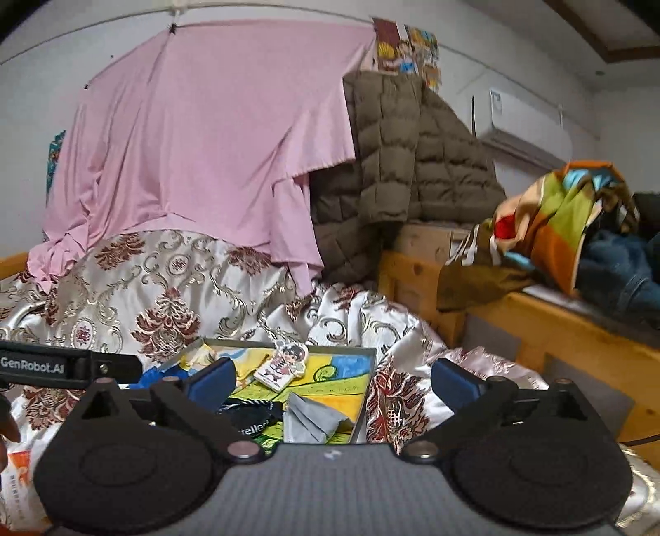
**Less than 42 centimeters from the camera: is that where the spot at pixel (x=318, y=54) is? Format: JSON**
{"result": false}

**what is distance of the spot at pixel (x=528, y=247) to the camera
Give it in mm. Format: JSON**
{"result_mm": 370}

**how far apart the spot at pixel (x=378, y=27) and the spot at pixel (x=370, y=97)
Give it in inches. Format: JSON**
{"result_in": 31.5}

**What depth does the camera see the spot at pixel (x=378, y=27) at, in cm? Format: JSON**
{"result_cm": 105.0}

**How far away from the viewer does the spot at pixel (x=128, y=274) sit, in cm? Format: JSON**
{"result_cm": 60.9}

